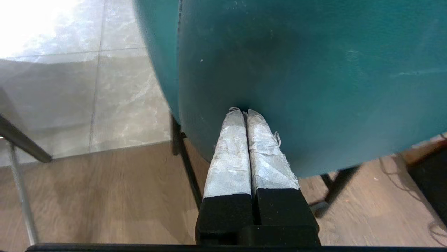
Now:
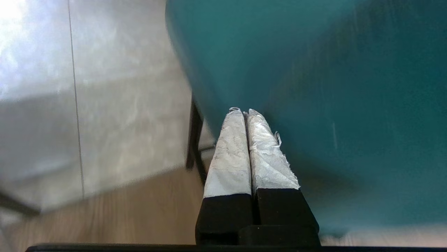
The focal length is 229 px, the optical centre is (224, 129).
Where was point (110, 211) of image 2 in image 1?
[108, 169]
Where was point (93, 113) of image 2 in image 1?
[110, 83]
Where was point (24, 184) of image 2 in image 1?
[43, 134]
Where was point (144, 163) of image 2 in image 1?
[146, 132]
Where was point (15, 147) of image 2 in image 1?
[41, 103]
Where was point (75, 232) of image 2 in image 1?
[76, 181]
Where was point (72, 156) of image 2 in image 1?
[85, 117]
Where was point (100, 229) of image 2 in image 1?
[97, 182]
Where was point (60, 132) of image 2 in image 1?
[79, 96]
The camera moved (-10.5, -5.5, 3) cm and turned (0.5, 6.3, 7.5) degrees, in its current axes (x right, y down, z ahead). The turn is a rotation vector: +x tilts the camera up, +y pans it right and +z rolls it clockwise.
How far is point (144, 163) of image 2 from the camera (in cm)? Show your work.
In image 1: (146, 132)
Lens distortion: small
With the camera's turn undone = (146, 132) rotated by (-0.5, -6.3, -7.5) degrees = (118, 146)
Shift in x = 118 - 144 = -26 px
Pixels from centre = 118 - 224 = -106 px
Depth = (focal length * move right - pixels from centre * move ahead) / shift = (229 * (-10.5) - (-106) * 3) / (-26) = (-2404.5 - (-318)) / (-26) = -2086.5 / (-26) = 80.2 cm
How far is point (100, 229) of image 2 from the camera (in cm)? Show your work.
In image 1: (97, 182)
Lens distortion: small
With the camera's turn undone = (97, 182) rotated by (-0.5, -6.3, -7.5) degrees = (71, 207)
Shift in x = 71 - 100 = -29 px
Pixels from centre = 71 - 224 = -153 px
Depth = (focal length * move right - pixels from centre * move ahead) / shift = (229 * (-10.5) - (-153) * 3) / (-29) = (-2404.5 - (-459)) / (-29) = -1945.5 / (-29) = 67.1 cm
